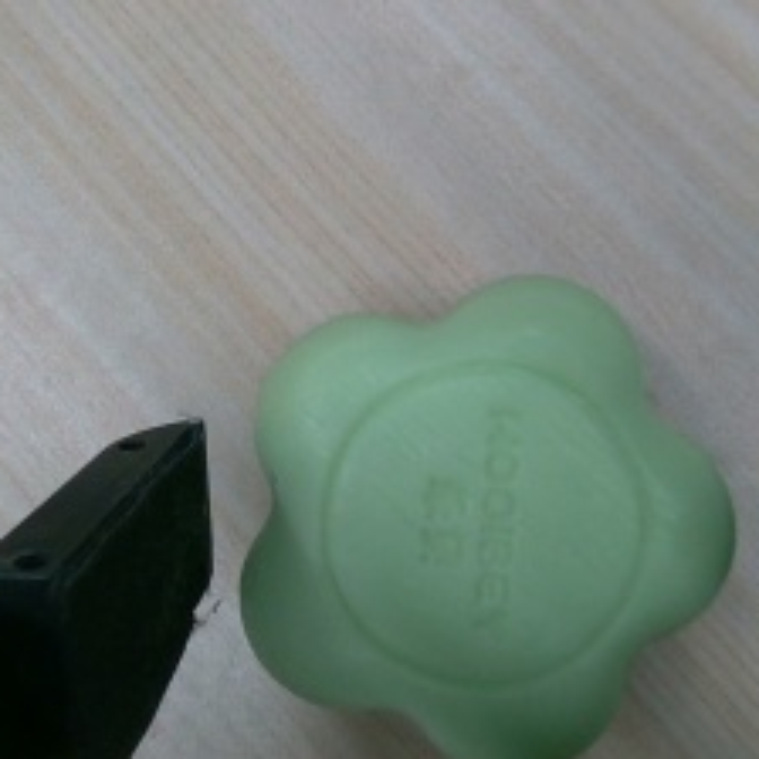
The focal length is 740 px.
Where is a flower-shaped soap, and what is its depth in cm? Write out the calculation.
Pixel: (493, 540)
Edges: (274, 498), (729, 546)
Size in pixels = √((729 - 274)² + (546 - 498)²) = 458 px
Actual size ≈ 5.9 cm
Depth = focal length × actual size / size in pixels = 740 × 5.9 / 458 = 9.5 cm
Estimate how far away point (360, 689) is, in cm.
9.0
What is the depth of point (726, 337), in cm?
12.6
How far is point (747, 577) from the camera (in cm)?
12.6
